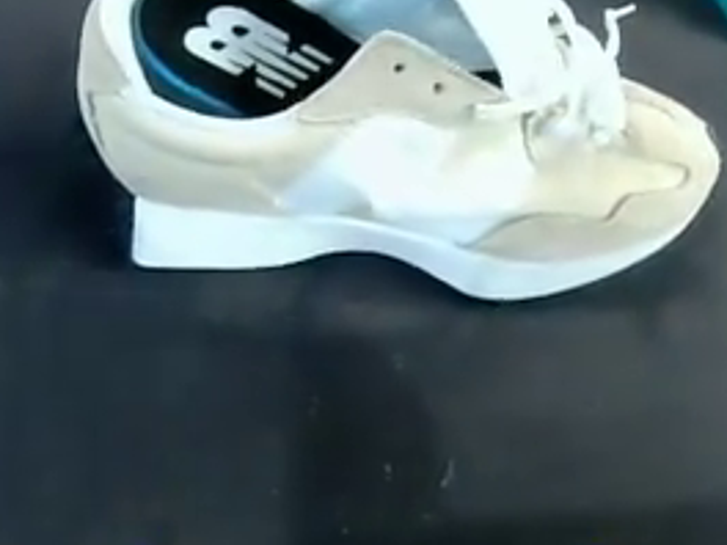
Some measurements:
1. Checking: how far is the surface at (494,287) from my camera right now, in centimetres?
Its depth is about 24.9 centimetres.
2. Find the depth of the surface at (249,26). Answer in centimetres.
20.6 centimetres, roughly.
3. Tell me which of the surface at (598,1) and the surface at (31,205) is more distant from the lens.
It's the surface at (598,1).
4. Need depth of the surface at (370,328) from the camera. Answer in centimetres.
24.9 centimetres, roughly.
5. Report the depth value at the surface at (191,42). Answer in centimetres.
19.1 centimetres, roughly.
